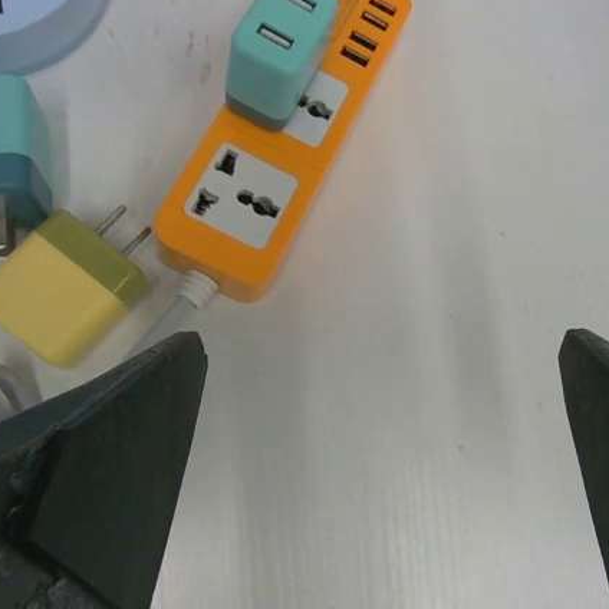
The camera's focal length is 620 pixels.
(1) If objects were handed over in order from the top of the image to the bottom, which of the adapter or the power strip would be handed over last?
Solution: The power strip.
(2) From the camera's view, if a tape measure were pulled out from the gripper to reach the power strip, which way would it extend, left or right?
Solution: Left.
